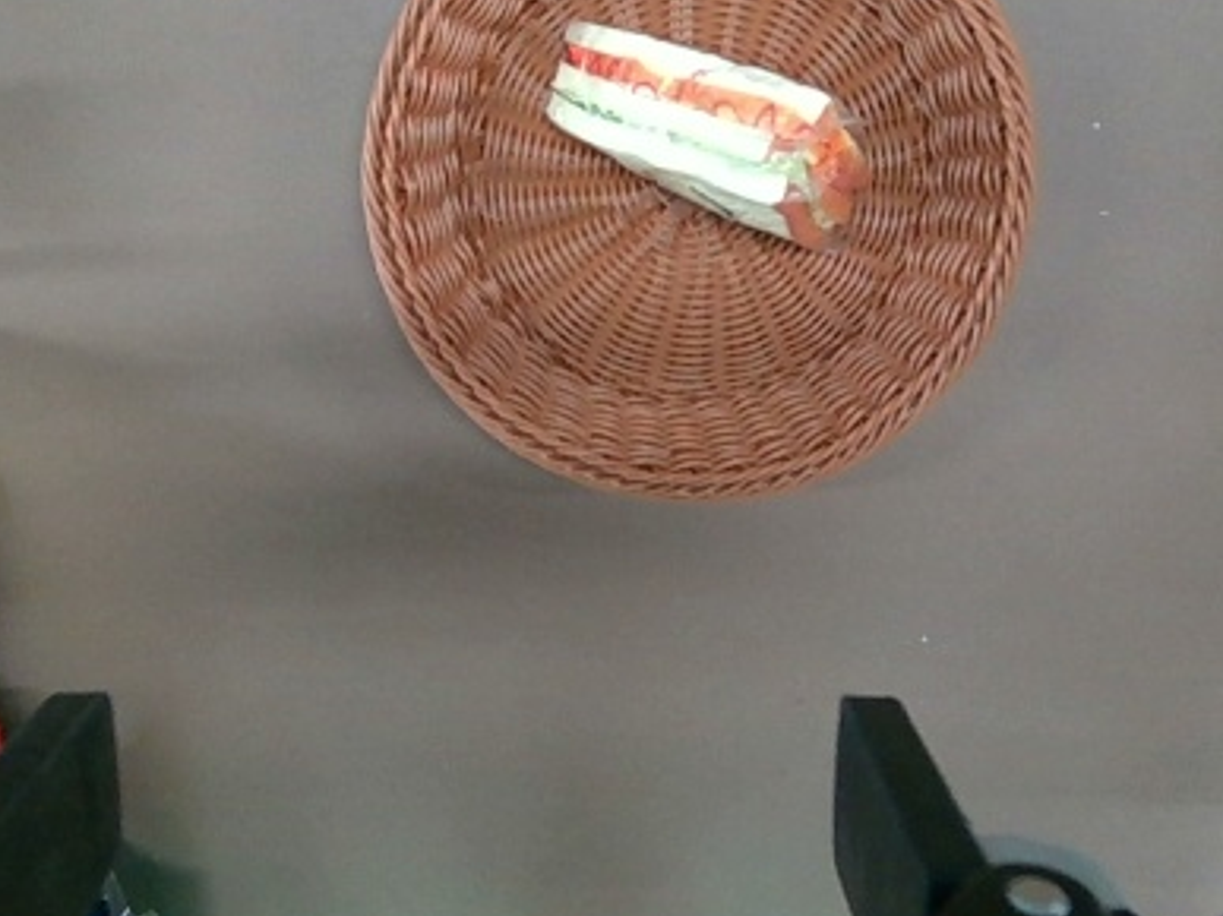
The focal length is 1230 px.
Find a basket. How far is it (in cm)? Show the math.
Pixel: (507, 307)
Endpoints: (365, 164), (1034, 164)
Size in pixels = 1034 - 365 = 669 px
Real size ≈ 29.3 cm
Depth = focal length * real size / size in pixels = 1230 * 29.3 / 669 = 53.9 cm
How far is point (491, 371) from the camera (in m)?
0.568
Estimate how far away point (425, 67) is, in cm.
53.7
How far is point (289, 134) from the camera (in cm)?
58.8
